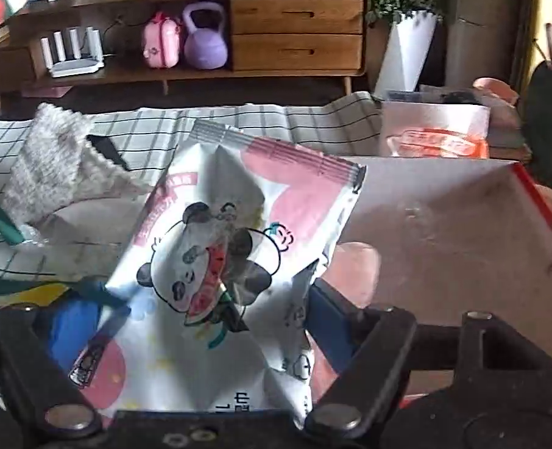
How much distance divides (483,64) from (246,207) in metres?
1.798

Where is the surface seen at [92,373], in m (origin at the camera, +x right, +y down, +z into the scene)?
(-0.052, 0.045, 0.121)

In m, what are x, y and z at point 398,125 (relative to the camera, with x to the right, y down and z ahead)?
(0.132, -0.101, 0.461)

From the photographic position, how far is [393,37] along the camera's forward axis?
62.73 inches

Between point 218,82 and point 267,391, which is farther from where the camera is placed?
point 218,82

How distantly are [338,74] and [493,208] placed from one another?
1.438m

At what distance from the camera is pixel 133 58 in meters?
1.790

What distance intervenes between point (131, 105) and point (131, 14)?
1.423 feet

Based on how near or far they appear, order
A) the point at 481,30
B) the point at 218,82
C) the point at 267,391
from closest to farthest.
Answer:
the point at 267,391
the point at 481,30
the point at 218,82

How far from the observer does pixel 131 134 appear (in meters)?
0.620

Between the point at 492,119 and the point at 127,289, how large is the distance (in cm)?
54.0

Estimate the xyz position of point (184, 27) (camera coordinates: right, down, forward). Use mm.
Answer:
(-344, -767, 1628)

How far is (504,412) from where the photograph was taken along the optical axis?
0.059m

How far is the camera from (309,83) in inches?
74.54

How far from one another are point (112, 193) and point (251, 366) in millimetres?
361

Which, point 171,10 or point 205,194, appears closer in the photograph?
point 205,194

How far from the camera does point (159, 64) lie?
1656mm

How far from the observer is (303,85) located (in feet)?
6.187

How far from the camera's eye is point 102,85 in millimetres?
1940

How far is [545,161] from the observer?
1.667 feet

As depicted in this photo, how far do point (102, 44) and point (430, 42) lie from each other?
4.782 ft

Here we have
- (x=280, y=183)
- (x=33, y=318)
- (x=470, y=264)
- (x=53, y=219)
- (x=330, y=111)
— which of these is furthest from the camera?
(x=330, y=111)

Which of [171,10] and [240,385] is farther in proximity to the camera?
[171,10]
